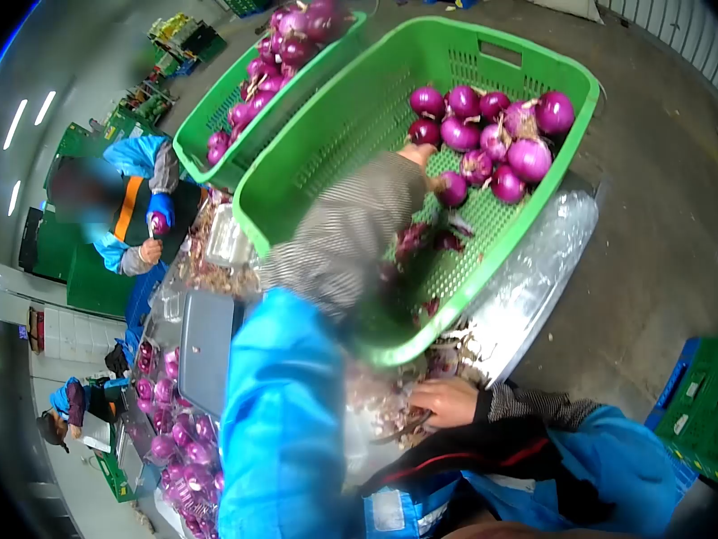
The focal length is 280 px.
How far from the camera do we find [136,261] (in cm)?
76.3

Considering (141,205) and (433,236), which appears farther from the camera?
(141,205)

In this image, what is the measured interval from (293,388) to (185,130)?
2.826ft

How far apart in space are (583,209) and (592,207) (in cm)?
2.5

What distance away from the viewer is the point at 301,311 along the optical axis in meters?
0.24

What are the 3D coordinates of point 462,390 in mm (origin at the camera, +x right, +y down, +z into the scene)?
(155, 184, 368)

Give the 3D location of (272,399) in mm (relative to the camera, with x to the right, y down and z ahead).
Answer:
(-70, 104, 196)

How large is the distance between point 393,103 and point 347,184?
0.39 metres

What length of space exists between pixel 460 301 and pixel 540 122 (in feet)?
1.27

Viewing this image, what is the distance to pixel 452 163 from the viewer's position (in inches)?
24.25

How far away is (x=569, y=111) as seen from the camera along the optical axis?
31.4 cm

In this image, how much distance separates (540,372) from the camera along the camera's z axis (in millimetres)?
968

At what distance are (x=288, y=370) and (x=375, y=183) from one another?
215 mm

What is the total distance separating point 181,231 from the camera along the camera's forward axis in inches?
34.87

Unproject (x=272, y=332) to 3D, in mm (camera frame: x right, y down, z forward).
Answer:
(-77, 56, 232)

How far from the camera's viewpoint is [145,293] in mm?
2203

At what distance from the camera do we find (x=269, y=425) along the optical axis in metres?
0.18

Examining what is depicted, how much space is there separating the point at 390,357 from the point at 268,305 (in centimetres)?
14.3

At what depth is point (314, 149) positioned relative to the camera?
0.52m

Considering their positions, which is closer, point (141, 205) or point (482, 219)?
point (482, 219)
